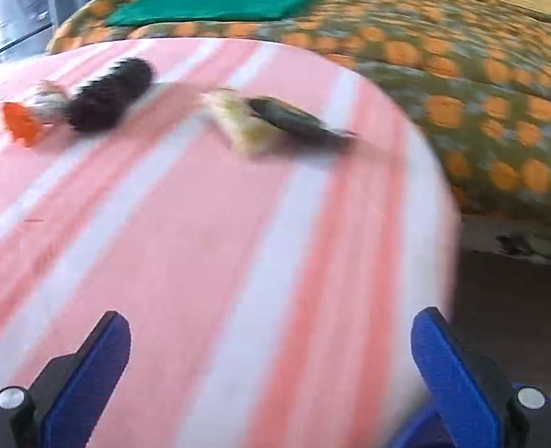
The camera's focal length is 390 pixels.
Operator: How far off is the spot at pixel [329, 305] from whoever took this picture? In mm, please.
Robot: Approx. 190 millimeters.
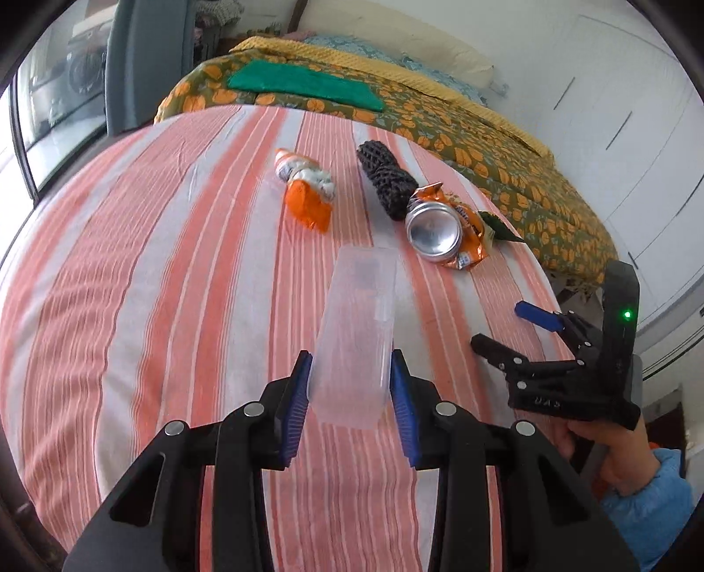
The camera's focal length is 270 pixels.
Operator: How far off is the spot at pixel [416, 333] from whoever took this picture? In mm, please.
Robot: Approx. 199 millimeters.
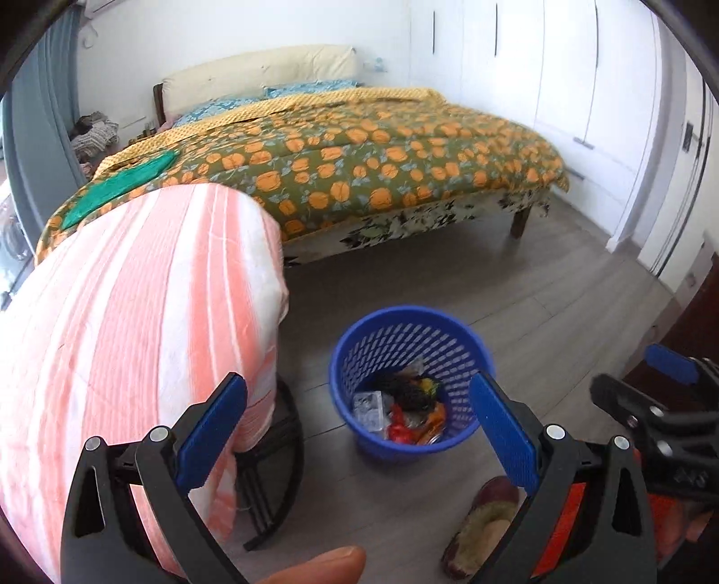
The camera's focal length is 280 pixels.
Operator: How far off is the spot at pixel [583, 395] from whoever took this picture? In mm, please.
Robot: Approx. 560 millimeters.
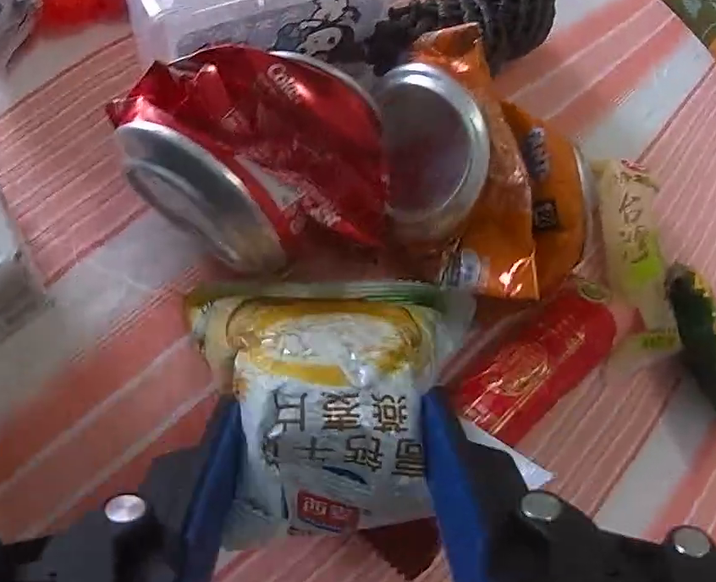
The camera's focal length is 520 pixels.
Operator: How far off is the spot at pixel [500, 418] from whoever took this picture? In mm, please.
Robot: Approx. 146 millimeters.
